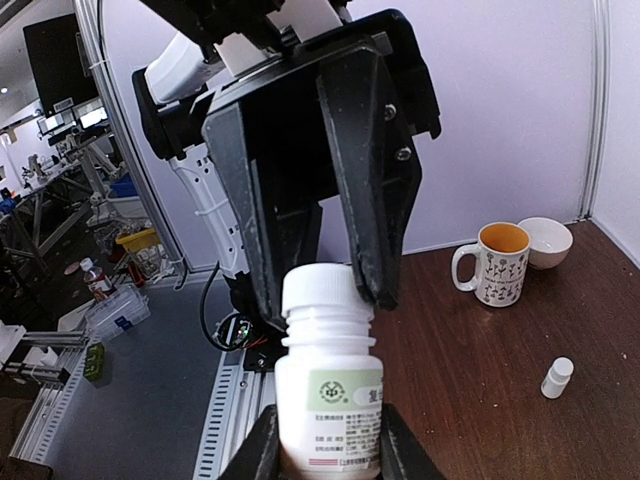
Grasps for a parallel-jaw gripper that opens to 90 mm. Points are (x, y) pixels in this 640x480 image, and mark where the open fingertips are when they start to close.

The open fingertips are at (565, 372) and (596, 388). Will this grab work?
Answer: No

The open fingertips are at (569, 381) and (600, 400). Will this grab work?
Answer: No

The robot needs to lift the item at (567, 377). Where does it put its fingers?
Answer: [[540, 371], [572, 388]]

